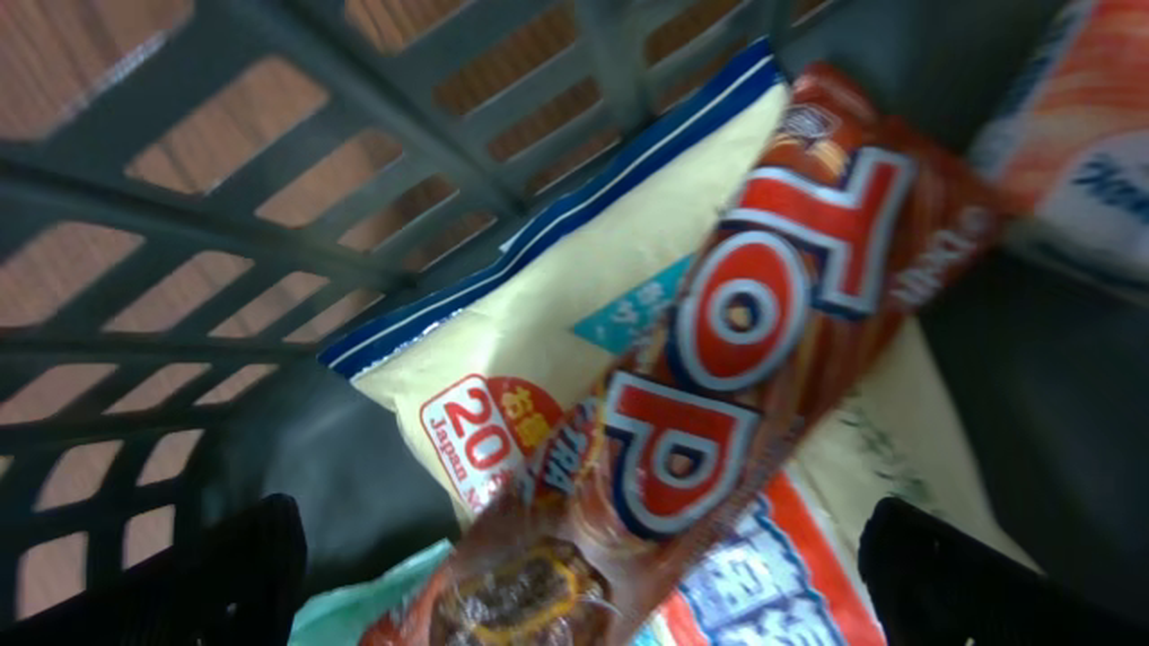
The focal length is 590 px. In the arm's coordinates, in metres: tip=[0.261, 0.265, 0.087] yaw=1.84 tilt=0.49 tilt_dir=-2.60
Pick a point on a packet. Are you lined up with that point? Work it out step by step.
Packet: pixel (640, 481)
Spot straight below the gripper: (590, 491)
Offset right in the picture ≈ 0.010 m
Offset up in the picture ≈ 0.002 m
Picture right, in the arm's axes = (cos(yaw), sin(yaw)) = (cos(1.84), sin(1.84)) = (-0.266, 0.964)
Picture up, in the arm's axes = (-sin(yaw), cos(yaw)) = (-0.964, -0.266)
Move = offset right × picture right + offset up × picture up = 0.010 × (-0.266, 0.964) + 0.002 × (-0.964, -0.266) = (-0.005, 0.009) m
New position = tip + move = (0.261, 0.265) + (-0.005, 0.009) = (0.256, 0.274) m
Length of the move = √((-0.005)² + 0.009²) = 0.010 m
Lined up (within 0.02 m)? 0.010 < 0.02, so yes
